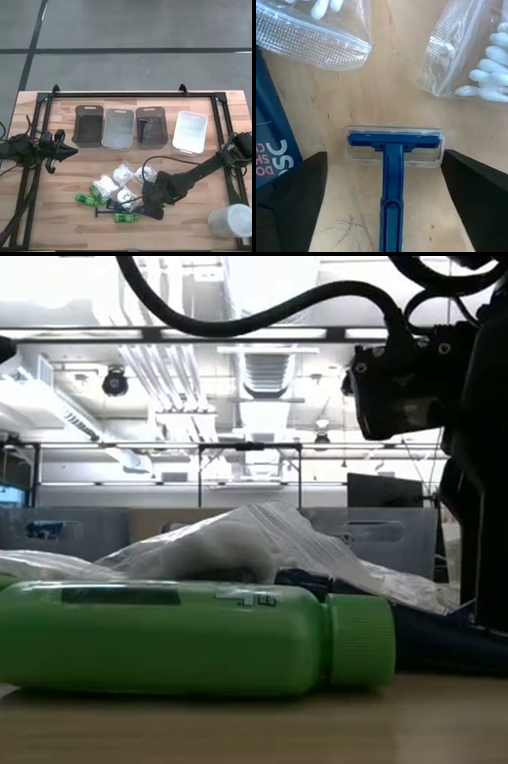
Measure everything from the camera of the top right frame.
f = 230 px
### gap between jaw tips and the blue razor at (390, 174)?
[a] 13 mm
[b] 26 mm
a

